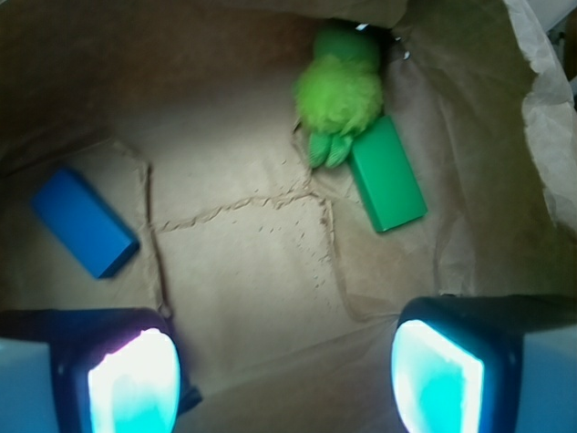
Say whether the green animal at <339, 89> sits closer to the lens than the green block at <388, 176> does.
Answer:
yes
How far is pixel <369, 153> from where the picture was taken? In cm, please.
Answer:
approximately 16.9 centimeters
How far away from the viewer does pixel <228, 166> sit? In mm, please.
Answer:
approximately 187 millimeters
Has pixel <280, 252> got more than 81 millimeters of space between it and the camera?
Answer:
yes
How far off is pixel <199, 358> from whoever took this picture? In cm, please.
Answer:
approximately 16.4 centimeters
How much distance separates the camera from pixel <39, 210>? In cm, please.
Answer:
approximately 16.3 centimeters
